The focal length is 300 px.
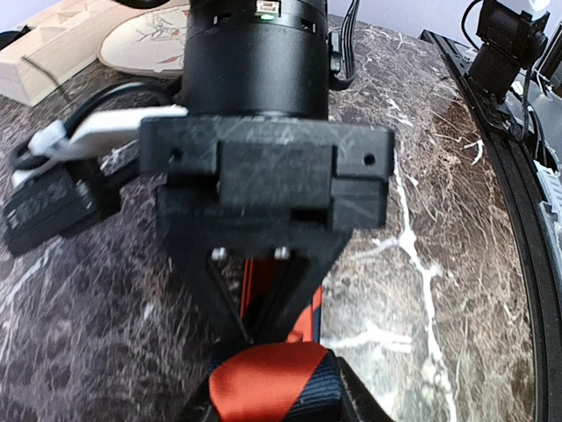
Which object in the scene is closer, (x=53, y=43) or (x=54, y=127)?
(x=54, y=127)

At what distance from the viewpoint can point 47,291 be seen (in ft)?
0.46

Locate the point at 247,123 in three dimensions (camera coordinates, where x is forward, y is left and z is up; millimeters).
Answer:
(64, 6, 19)

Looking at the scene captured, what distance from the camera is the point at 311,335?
0.14 meters

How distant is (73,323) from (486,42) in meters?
0.50

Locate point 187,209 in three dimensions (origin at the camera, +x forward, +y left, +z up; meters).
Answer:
(0.090, 0.026, 0.001)

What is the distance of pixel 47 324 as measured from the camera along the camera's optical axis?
13.0 centimetres

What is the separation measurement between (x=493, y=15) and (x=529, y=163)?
17.9cm

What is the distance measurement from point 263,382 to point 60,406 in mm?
127

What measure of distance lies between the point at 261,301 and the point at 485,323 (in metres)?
0.15

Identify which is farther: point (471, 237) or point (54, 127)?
point (471, 237)

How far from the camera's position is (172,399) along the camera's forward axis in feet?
0.40

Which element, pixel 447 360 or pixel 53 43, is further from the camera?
pixel 53 43

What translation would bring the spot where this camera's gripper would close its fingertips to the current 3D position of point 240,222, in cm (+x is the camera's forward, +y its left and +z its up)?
(0.2, 1.3, 5.1)

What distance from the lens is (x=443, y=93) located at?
12.25 inches

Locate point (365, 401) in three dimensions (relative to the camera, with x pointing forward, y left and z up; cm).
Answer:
(6.2, -2.3, -4.7)

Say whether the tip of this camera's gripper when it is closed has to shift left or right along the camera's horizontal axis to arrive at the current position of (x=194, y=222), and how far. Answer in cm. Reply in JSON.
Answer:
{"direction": "left", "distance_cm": 2.7}

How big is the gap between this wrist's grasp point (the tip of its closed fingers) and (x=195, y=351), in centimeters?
6.3

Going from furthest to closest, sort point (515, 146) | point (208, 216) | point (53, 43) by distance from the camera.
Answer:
point (515, 146) → point (53, 43) → point (208, 216)

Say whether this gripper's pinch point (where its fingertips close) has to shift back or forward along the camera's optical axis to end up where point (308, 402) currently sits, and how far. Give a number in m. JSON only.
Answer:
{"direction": "back", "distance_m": 0.022}

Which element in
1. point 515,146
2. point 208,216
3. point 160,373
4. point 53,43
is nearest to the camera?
point 208,216

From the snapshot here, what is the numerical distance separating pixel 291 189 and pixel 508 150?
335 mm

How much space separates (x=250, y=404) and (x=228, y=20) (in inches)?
4.42

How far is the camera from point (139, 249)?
0.539ft

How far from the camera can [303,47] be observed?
8.6 cm

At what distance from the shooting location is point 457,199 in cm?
21.3

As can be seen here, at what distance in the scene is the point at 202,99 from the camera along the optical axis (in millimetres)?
89
